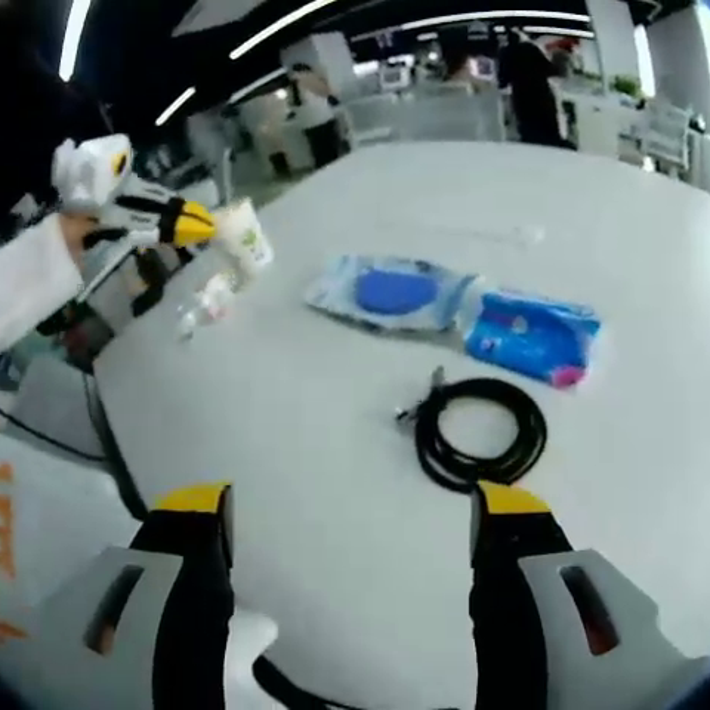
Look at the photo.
length the blue disc please
A rough figure will do.
roughly 10 cm
